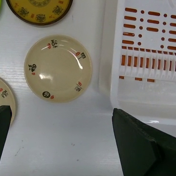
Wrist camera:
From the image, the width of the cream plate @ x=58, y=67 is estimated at 0.152 m.
